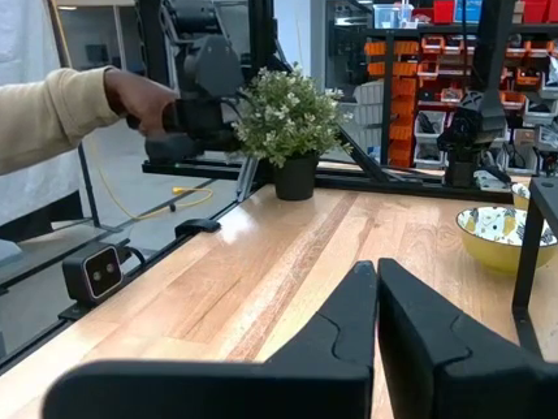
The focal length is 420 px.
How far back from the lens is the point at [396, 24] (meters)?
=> approximately 3.19 meters
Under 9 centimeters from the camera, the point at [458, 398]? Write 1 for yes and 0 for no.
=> 1
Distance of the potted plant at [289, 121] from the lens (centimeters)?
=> approximately 62 centimeters
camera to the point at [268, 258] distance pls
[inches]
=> approximately 21 inches
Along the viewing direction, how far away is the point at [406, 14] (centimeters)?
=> approximately 313 centimeters
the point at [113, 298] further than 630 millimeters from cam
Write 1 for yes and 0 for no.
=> 0
